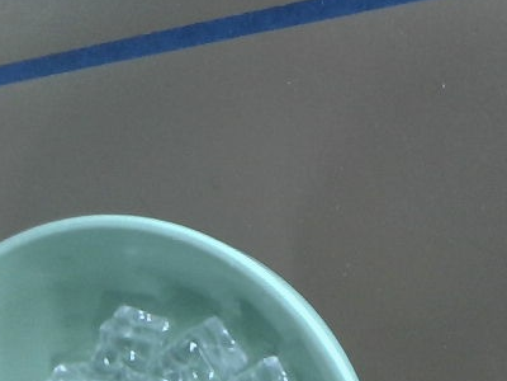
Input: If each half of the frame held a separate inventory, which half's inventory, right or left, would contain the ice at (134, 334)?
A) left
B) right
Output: A) left
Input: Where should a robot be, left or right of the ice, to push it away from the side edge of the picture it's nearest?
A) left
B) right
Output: A) left
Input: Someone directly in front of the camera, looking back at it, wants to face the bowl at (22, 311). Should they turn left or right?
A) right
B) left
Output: A) right
